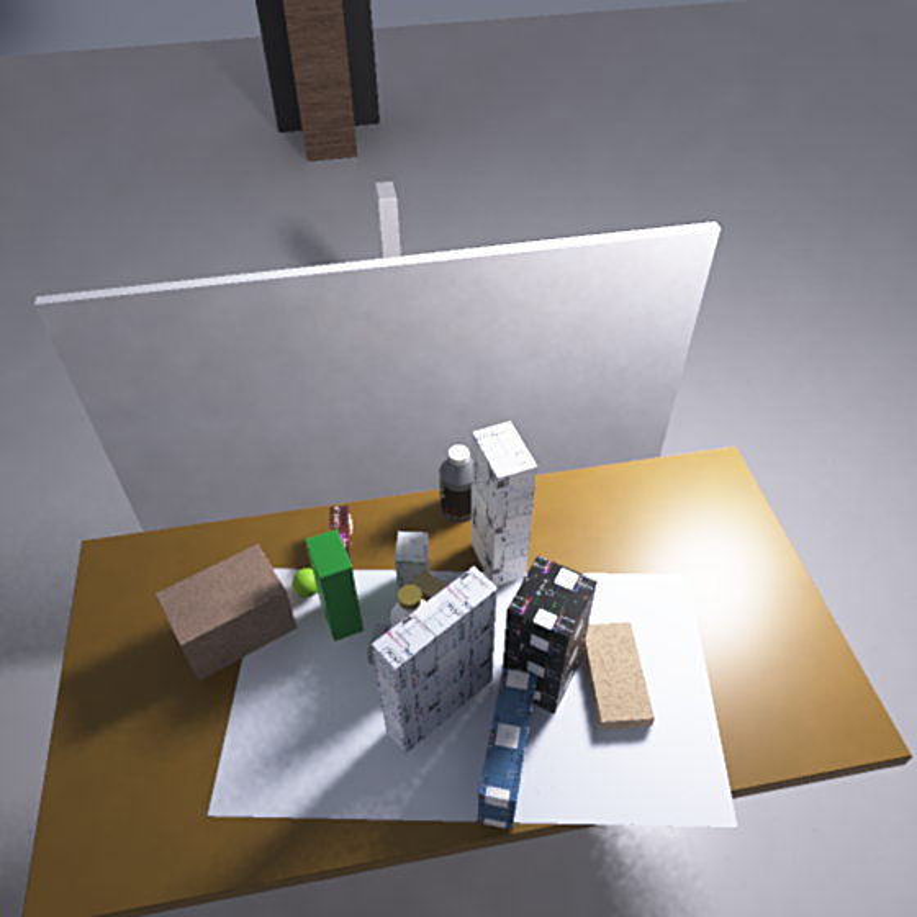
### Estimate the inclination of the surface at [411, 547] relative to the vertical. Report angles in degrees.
90°

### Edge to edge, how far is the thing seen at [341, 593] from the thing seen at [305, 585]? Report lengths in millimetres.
10mm

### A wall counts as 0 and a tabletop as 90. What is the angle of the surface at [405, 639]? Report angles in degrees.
90°

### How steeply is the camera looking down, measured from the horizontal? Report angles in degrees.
48°

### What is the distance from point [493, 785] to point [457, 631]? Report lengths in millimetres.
181mm

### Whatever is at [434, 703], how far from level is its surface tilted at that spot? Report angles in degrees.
90°

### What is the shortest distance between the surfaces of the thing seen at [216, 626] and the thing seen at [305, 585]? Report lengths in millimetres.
20mm

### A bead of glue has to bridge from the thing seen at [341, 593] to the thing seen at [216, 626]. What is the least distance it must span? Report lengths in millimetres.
42mm

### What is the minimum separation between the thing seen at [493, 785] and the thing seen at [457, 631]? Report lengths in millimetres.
29mm

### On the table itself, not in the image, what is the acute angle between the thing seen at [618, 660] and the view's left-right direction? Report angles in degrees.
86°

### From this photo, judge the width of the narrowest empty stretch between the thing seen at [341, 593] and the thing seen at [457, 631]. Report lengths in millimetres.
140mm

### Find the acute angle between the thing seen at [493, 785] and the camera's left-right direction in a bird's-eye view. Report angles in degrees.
78°

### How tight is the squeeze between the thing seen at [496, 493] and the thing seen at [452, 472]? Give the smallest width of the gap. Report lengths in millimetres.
43mm

